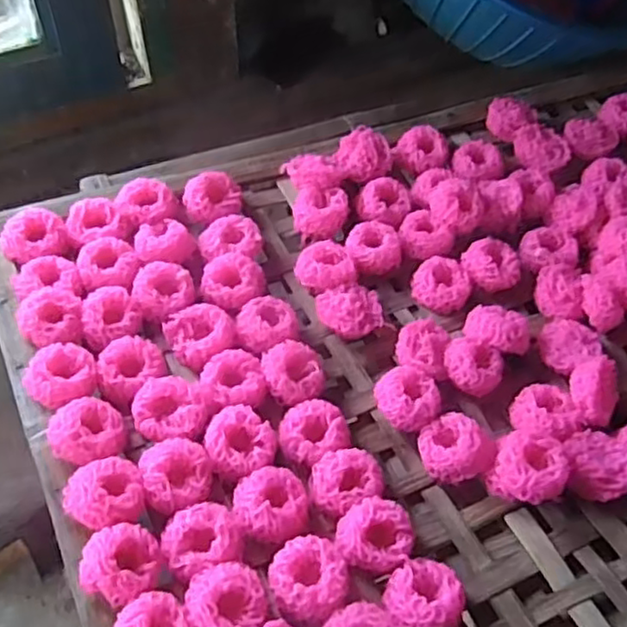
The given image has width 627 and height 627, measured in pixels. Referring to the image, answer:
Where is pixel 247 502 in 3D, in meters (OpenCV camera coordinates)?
(-0.046, 0.132, 0.477)

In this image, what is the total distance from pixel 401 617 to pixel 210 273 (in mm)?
311

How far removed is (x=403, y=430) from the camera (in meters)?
0.535

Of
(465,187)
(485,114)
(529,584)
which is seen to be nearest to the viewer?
(529,584)

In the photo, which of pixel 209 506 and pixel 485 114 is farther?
pixel 485 114

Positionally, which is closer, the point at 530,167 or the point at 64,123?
the point at 530,167

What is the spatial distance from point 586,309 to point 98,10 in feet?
2.036

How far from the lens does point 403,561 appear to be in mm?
464

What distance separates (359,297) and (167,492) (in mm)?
229

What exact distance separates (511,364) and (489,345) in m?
0.034

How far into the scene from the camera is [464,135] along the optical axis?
74.9 centimetres

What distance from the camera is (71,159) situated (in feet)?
2.930

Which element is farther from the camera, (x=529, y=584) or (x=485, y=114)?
(x=485, y=114)

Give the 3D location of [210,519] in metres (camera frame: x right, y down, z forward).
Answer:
(-0.071, 0.141, 0.466)

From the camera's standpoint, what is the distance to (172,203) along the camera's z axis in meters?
0.640

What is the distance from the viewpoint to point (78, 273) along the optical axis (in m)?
0.584

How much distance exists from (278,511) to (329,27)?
0.773 metres

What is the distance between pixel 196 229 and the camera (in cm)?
64.9

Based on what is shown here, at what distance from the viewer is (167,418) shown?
20.20 inches

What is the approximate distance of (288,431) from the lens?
0.519 metres

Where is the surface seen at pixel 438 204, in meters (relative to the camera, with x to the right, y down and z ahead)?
(0.119, -0.103, 0.653)

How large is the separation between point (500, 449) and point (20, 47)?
665mm

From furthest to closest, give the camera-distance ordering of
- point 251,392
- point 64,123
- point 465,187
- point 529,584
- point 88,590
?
point 64,123
point 465,187
point 251,392
point 529,584
point 88,590
